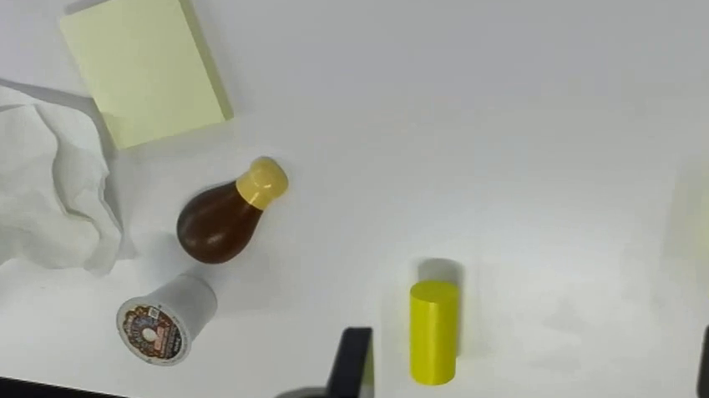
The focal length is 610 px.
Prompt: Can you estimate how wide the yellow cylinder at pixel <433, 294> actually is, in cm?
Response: 2.8 cm

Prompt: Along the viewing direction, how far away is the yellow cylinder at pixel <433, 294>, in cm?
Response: 35.7 cm

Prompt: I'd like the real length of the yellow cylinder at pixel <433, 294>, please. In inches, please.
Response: 2.6 in

